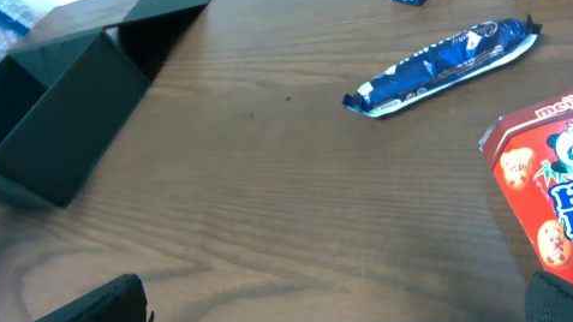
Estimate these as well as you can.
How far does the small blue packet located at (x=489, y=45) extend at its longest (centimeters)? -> about 14.7 centimeters
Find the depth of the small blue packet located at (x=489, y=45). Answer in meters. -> about 0.273 meters
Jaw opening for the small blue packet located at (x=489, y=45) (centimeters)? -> about 3.1 centimeters
